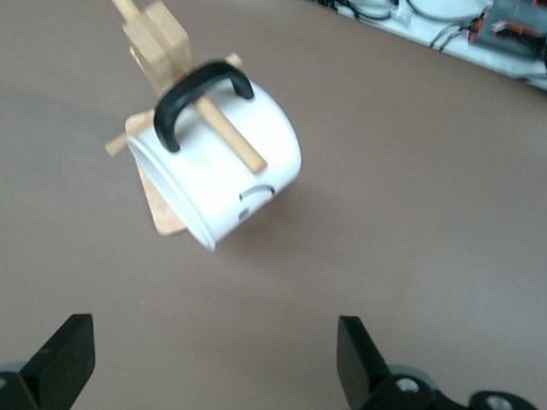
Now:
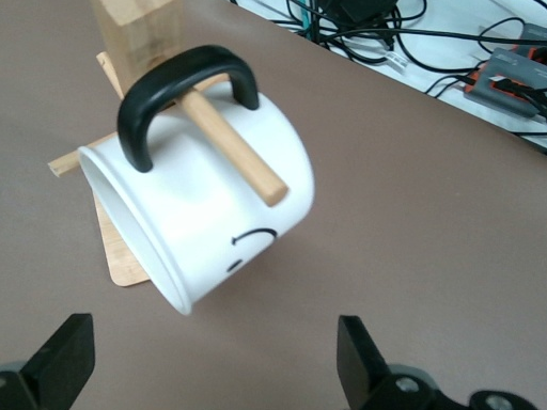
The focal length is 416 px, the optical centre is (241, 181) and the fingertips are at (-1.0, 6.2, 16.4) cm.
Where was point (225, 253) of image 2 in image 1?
[236, 205]
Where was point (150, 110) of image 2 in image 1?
[175, 111]
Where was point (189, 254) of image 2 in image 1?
[210, 207]
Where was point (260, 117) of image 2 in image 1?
[253, 106]
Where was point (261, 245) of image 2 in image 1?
[263, 197]
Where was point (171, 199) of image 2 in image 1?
[194, 170]
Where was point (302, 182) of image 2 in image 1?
[289, 151]
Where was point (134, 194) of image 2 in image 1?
[169, 170]
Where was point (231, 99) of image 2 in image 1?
[233, 92]
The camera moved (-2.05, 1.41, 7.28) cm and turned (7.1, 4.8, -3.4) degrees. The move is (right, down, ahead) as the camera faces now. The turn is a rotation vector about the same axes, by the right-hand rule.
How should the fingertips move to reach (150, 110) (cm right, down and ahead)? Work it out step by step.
In image 1: (175, 111)
Lens distortion: small
Without the rotation = (175, 111) rotated by (-7.1, -4.8, 3.4) degrees = (143, 158)
Disparity in y = 158 - 110 = 48 px
Pixels from centre = 158 - 181 = -23 px
Depth = (focal length * move down - pixels from centre * move ahead) / disparity = (416 * 1.41 - (-23) * 7.28) / 48 = (586.56 - (-167.44)) / 48 = 754 / 48 = 15.7 cm
Right of the camera = (x - centre x) * depth / focal length = (150 - 241) * 15.7 / 416 = -3.4 cm
Down from the camera = (y - centre y) * depth / focal length = (110 - 181) * 15.7 / 416 = -2.7 cm
From the fingertips = (right, down, depth) - fingertips = (-3.4, -2.7, 15.7) - (-1.0, 6.2, 16.4) = (-2.4, -8.9, -0.7) cm
Between the fingers? no
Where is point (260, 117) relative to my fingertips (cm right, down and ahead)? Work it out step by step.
In image 1: (253, 106)
Lens distortion: small
Without the rotation = (253, 106) rotated by (-7.1, -4.8, 3.4) degrees = (221, 158)
Disparity in y = 158 - 117 = 41 px
Pixels from centre = 158 - 181 = -23 px
Depth = (focal length * move down - pixels from centre * move ahead) / disparity = (416 * 1.41 - (-23) * 7.28) / 41 = (586.56 - (-167.44)) / 41 = 754 / 41 = 18.4 cm
Right of the camera = (x - centre x) * depth / focal length = (260 - 241) * 18.4 / 416 = 0.8 cm
Down from the camera = (y - centre y) * depth / focal length = (117 - 181) * 18.4 / 416 = -2.8 cm
From the fingertips = (right, down, depth) - fingertips = (0.8, -2.8, 18.4) - (-1.0, 6.2, 16.4) = (1.8, -9.0, 2.0) cm
Between the fingers? no
